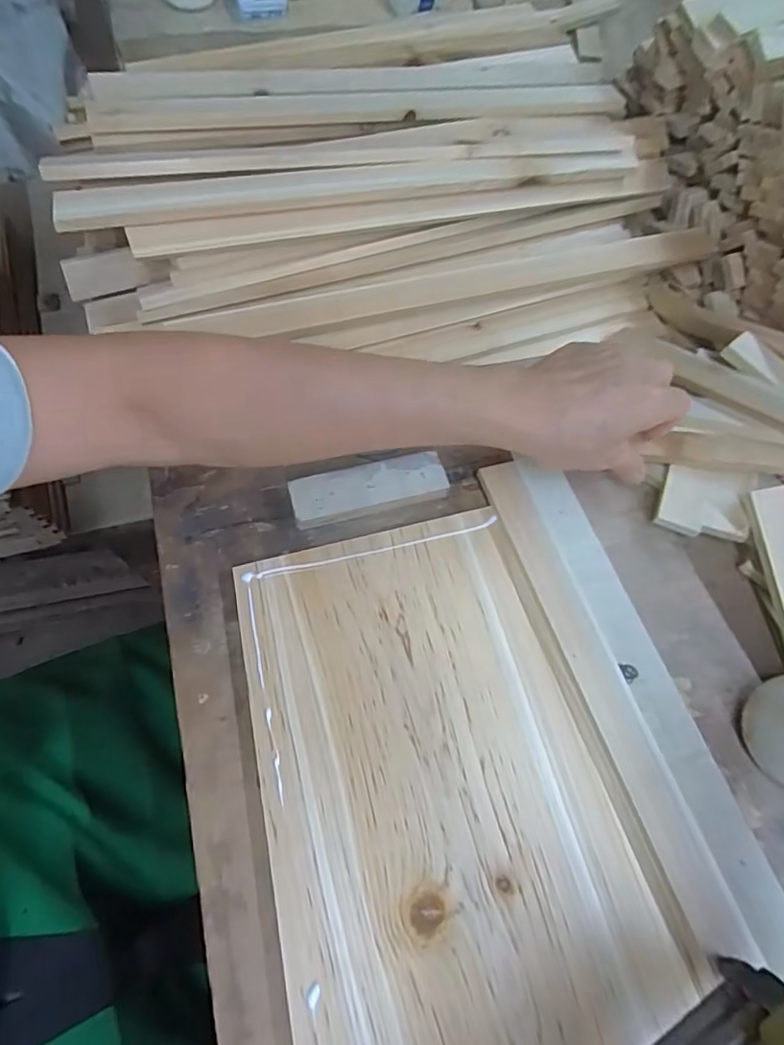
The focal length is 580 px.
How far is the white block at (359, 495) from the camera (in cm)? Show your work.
Edges: (291, 506), (445, 470)
Physical span ≈ 10.7 cm
Apparent span = sqrt((445 - 291)^2 + (506 - 470)^2) = 158 px
Distance = focal length * physical span / apparent span = 580 * 10.7 / 158 = 39.3 cm
